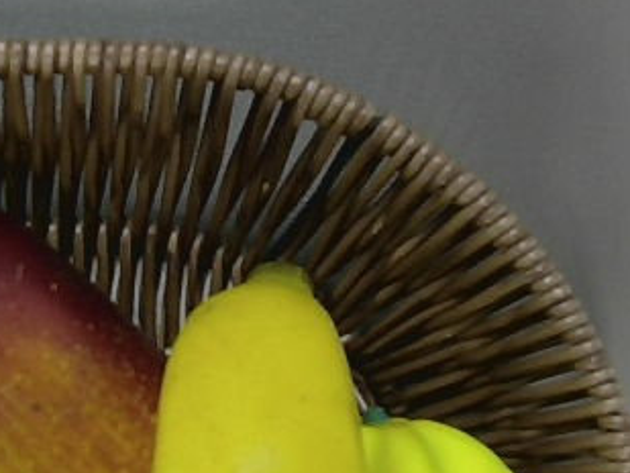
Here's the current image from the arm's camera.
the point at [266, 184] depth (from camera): 20.8 centimeters.
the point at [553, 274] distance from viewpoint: 20.0 centimeters.
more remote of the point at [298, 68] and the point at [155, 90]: The point at [298, 68].
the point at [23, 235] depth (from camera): 18.2 centimeters.
